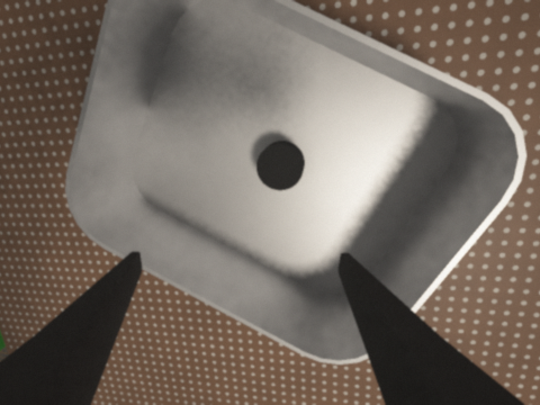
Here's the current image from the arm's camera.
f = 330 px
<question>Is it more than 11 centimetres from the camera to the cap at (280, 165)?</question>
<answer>yes</answer>
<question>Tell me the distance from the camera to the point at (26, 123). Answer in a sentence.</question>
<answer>I'd estimate 30.8 centimetres.</answer>
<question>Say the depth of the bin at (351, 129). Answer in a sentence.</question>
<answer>Its depth is about 26.5 centimetres.</answer>
